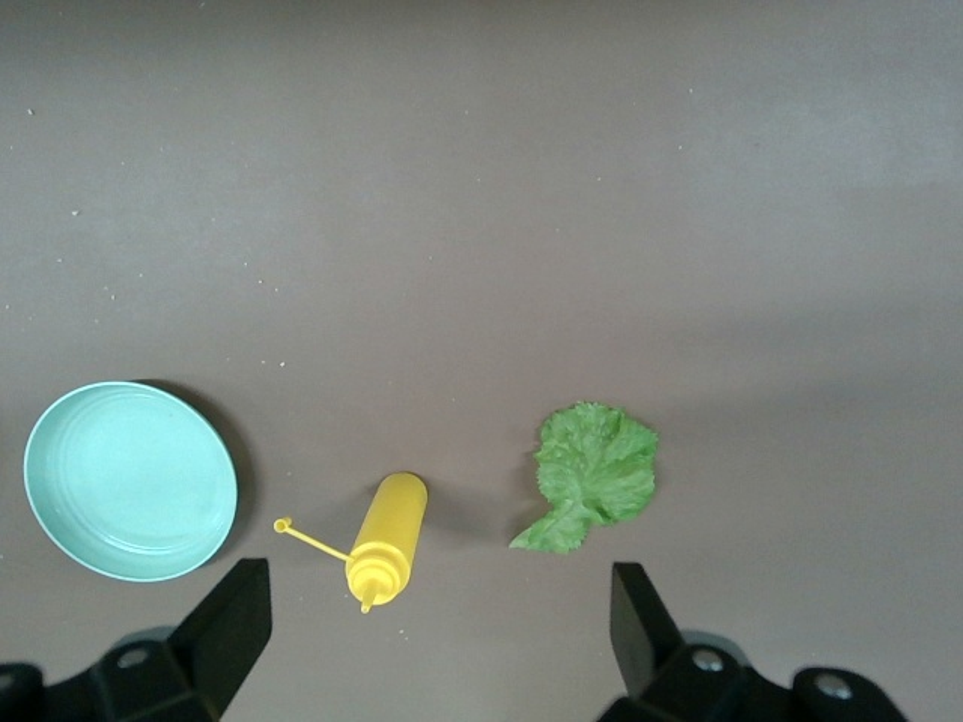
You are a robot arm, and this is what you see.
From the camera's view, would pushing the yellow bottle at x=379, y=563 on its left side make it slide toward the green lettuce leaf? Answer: yes
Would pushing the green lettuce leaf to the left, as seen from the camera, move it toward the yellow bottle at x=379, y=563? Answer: yes
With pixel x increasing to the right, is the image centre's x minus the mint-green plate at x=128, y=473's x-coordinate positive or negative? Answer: positive
